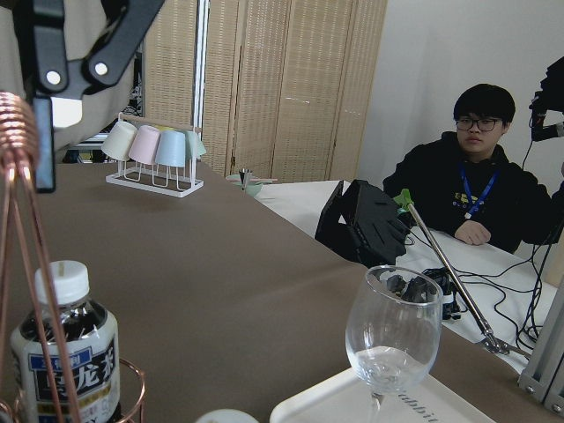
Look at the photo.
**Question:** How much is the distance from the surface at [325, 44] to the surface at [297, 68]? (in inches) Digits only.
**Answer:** 8

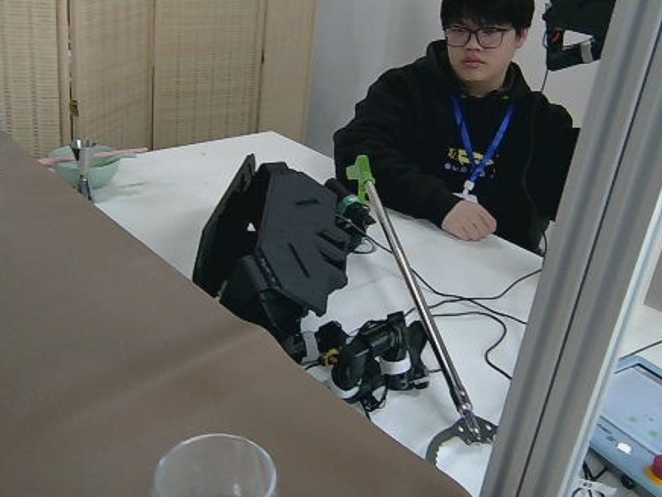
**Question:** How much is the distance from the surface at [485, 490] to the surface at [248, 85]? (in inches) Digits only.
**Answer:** 79

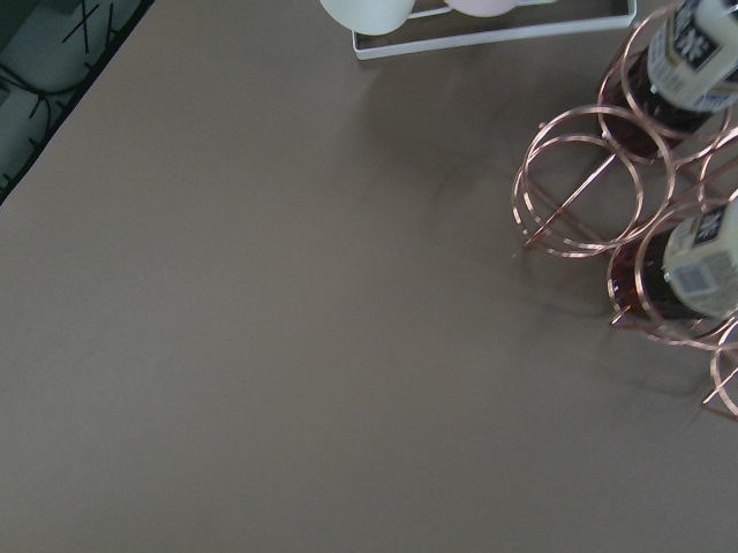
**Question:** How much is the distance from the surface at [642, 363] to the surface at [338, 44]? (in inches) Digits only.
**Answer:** 15

